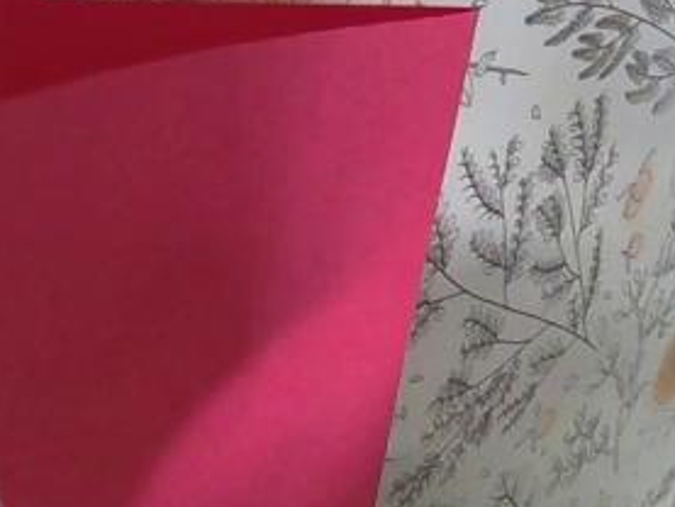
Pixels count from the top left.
Along the viewing direction, how far away is the spot at [551, 318]?
a. 4 inches b. 9 inches
Answer: b
Along the viewing direction, how far away is the spot at [615, 505]?
a. 84 inches b. 13 inches c. 25 inches d. 46 inches
Answer: b
Along the viewing direction, how far away is the spot at [459, 488]?
a. 4 inches b. 2 inches c. 1 inch d. 9 inches
Answer: d
Along the viewing direction, how far away is the spot at [537, 1]?
a. 26 inches b. 7 inches c. 14 inches
Answer: b
Along the viewing direction, how far away is the spot at [561, 120]?
a. 2 inches b. 8 inches c. 4 inches d. 15 inches
Answer: b
Along the viewing direction, how far away is the spot at [607, 435]?
a. 6 inches b. 3 inches c. 1 inch d. 12 inches
Answer: d
